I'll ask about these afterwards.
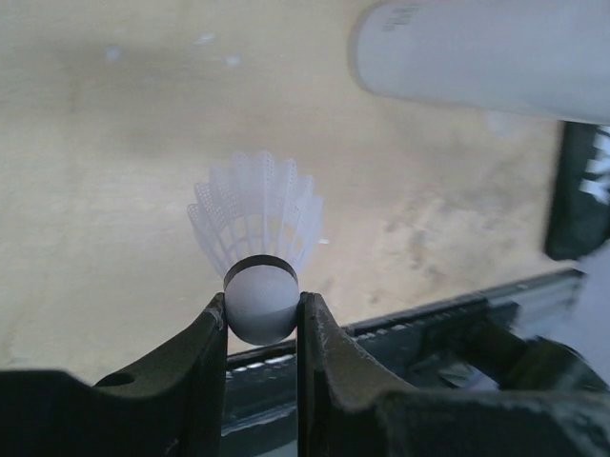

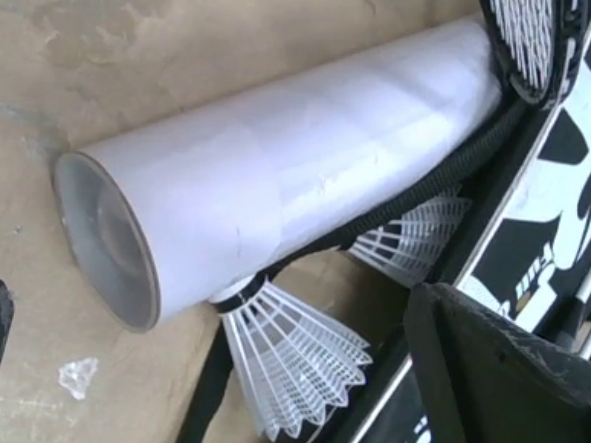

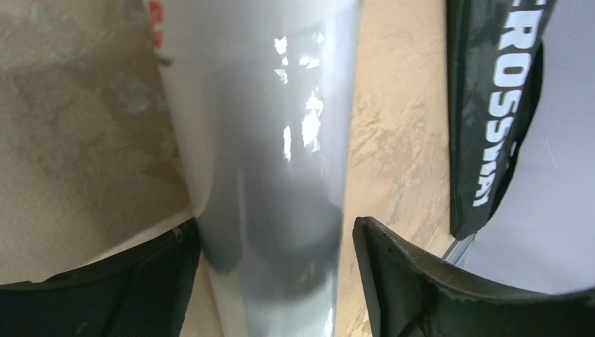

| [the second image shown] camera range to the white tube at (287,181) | 226 mm |
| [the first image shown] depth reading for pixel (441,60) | 247 mm |
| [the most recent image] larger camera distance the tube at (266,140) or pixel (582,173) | pixel (582,173) |
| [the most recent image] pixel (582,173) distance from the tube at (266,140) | 667 mm |
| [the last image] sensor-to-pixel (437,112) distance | 349 mm |
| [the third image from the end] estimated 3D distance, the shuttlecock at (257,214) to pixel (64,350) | 196 mm |
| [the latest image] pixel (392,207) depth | 347 mm |
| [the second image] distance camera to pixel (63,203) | 231 mm |
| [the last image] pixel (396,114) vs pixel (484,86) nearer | pixel (396,114) |
